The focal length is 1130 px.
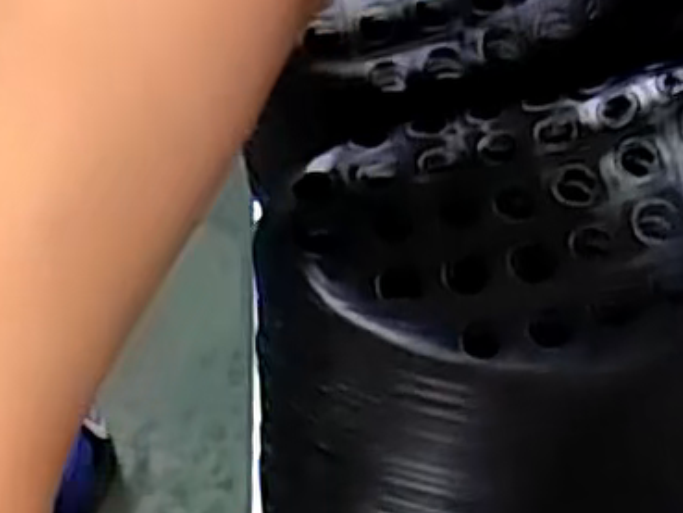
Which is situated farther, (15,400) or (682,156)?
(682,156)

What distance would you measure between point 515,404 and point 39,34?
0.149 metres

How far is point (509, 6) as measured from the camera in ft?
1.013

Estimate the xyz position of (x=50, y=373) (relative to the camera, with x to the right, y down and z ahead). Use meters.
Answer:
(-0.057, 0.023, 0.224)

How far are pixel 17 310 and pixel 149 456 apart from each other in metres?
0.264

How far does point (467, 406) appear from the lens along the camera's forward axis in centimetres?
28.7

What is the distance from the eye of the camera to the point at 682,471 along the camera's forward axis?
334mm

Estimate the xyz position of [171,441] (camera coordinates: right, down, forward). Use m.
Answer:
(-0.070, 0.077, 0.474)

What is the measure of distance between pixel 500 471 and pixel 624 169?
89 mm

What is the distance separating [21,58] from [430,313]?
11.4 cm

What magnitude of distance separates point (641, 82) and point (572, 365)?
7.5cm

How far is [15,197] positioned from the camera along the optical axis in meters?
0.214

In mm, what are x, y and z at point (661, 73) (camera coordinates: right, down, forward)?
(81, -46, 284)

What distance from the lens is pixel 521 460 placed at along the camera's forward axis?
0.306 meters

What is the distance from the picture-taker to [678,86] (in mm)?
281

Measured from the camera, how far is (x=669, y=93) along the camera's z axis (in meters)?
0.281

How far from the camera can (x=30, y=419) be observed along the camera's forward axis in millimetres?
224

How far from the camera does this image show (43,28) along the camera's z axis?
21.3 centimetres

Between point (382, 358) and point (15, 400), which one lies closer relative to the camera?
point (15, 400)

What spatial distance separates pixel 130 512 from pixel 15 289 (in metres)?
0.262
